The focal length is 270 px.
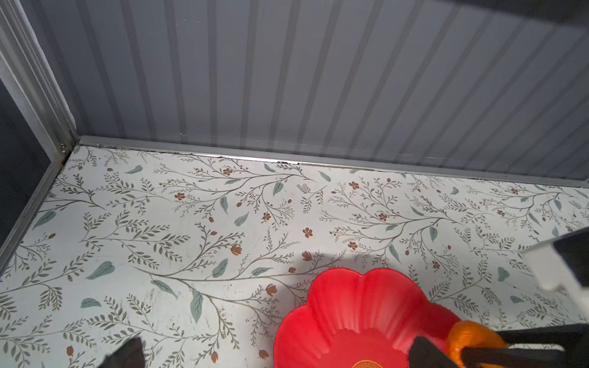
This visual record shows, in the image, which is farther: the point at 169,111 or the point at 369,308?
the point at 169,111

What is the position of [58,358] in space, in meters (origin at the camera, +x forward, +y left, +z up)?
(0.264, 0.251, -0.174)

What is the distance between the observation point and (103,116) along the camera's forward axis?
47.1 cm

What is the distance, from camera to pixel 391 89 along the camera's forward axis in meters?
0.497

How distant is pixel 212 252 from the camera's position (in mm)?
379

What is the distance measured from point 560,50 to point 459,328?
1.545 feet

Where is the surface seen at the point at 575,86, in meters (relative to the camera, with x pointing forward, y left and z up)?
(0.533, -0.499, 0.161)

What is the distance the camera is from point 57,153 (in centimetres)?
45.7

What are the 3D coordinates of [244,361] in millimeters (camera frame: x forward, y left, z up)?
(304, 58, -193)

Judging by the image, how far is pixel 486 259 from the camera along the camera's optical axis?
18.99 inches

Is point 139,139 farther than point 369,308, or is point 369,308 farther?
point 139,139

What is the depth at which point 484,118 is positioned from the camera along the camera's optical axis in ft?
1.857

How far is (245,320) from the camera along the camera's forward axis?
333 millimetres

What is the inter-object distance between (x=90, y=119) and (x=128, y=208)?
20.3 cm

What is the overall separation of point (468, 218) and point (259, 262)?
0.409 m

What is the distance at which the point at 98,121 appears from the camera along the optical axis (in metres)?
0.476

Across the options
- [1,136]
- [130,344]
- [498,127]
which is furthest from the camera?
[498,127]

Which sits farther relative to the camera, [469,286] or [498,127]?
[498,127]

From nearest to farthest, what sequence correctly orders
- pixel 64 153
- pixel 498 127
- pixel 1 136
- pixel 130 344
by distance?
1. pixel 130 344
2. pixel 1 136
3. pixel 64 153
4. pixel 498 127

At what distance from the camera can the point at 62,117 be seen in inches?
17.53

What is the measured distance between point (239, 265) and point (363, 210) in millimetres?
238

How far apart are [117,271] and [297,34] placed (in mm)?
397

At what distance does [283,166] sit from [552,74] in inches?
19.01
